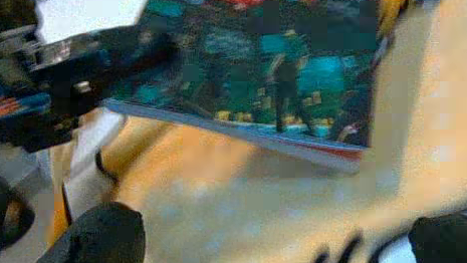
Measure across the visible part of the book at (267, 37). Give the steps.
True size ≈ 13.7 cm
Opposite edges: (144, 6), (374, 65)
Size in the image = √((374 − 144)² + (65 − 6)²) = 237 px
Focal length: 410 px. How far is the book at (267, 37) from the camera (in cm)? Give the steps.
Distance from the camera = focal length × true size / size in the image = 410 × 13.7 / 237 = 23.7 cm
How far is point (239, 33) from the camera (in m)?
0.229
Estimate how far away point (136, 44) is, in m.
0.215
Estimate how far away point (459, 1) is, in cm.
28.1
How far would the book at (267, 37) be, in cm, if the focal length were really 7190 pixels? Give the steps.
Distance from the camera = focal length × true size / size in the image = 7190 × 13.7 / 237 = 415.6 cm
